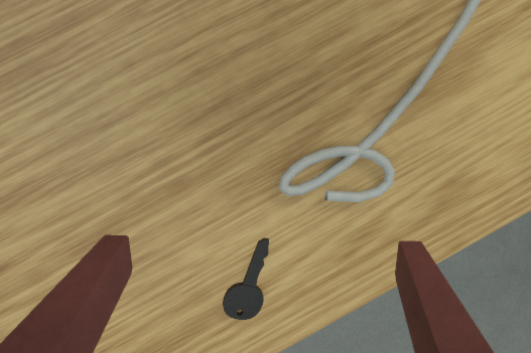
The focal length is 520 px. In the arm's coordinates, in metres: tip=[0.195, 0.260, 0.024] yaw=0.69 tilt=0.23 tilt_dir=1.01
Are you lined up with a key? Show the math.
Key: at (248, 289)
Going straight down, the gripper lands at: (229, 148)
Gap right in the picture ≈ 0.009 m
Gap up in the picture ≈ -0.085 m
Picture right, in the arm's axes = (cos(yaw), sin(yaw)) = (cos(0.69), sin(0.69)) = (0.771, 0.637)
Picture up, in the arm's axes = (-sin(yaw), cos(yaw)) = (-0.637, 0.771)
Move = gap right · picture right + gap up · picture up = 0.009 · (0.771, 0.637) + (-0.085) · (-0.637, 0.771) = (0.061, -0.060) m
New position = tip + move = (0.195, 0.260) + (0.061, -0.060) = (0.256, 0.200) m
Distance to move = √(0.061² + (-0.060)²) = 0.086 m
Lined up (within 0.02 m)? 0.086 ≥ 0.02, so no
